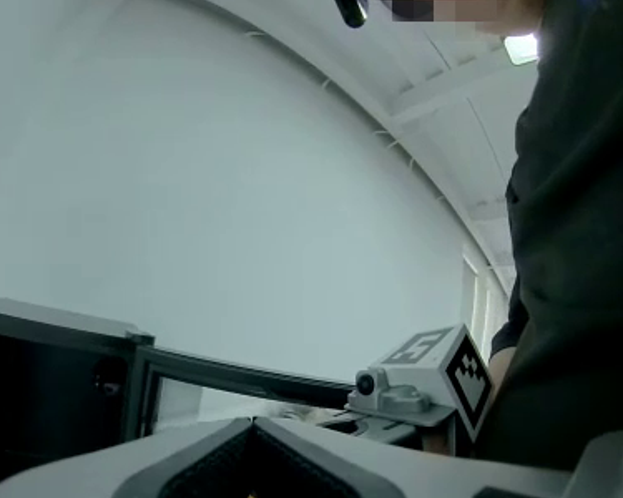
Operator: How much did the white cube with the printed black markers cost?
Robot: Can't tell from the photo.
Operator: I'd like the distance from the camera to the spot at column 449, row 107. (Unit: inches) Just the number.
Robot: 70
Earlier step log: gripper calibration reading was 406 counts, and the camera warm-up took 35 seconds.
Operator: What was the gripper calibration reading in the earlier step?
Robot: The gripper calibration reading was 406 counts.
Operator: At what distance from the camera does the spot at column 235, row 72 appear? (Unit: inches) Just the number.
Robot: 47
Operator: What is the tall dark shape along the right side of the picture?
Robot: It is a person wearing dark clothing, seen from close up.
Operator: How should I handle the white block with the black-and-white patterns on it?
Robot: Hold it gently by its edges and avoid covering, smudging or scratching the printed patterns.
